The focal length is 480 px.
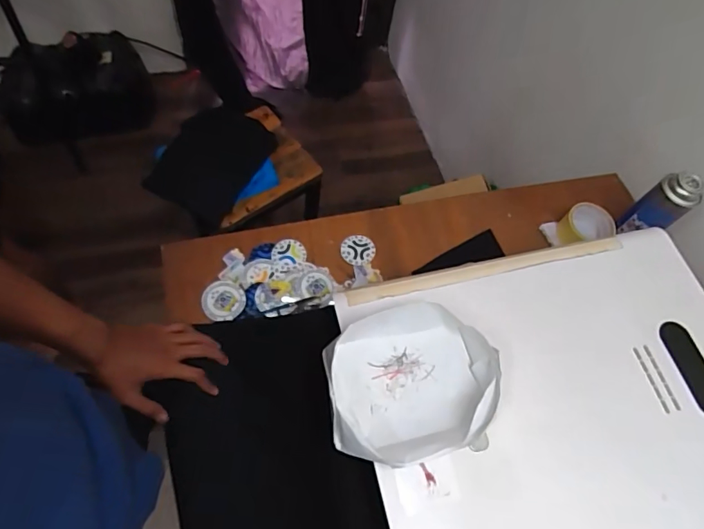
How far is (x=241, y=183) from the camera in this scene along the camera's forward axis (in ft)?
4.178

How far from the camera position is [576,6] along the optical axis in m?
1.397

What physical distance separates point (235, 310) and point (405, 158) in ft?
4.404

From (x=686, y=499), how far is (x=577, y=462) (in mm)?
123

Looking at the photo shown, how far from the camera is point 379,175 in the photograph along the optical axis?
6.187ft

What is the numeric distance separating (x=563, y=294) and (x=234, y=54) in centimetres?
167.2

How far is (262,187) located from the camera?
1173 mm

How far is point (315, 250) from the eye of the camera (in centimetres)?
82.4

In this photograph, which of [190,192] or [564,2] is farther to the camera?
[564,2]

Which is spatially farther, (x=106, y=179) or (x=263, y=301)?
(x=106, y=179)

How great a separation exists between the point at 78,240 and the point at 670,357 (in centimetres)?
182.7

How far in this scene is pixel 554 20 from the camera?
147.3 centimetres

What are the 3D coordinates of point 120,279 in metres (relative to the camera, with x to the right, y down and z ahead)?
(-0.801, 0.050, 1.664)

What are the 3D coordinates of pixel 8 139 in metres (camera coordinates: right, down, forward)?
(-1.247, -0.456, 1.730)

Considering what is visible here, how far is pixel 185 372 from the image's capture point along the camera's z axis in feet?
2.169

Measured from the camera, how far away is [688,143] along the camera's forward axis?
154.9cm

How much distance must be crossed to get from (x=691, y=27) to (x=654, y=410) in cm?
121.9

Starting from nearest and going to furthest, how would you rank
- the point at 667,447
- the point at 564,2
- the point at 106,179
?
the point at 667,447 < the point at 564,2 < the point at 106,179

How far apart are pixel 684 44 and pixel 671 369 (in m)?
1.179

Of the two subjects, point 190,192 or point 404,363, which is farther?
point 190,192

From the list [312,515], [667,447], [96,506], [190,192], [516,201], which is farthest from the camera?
[190,192]

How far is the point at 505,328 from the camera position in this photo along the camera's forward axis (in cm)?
60.2

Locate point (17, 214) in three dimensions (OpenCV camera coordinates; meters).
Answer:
(-1.216, -0.184, 1.744)
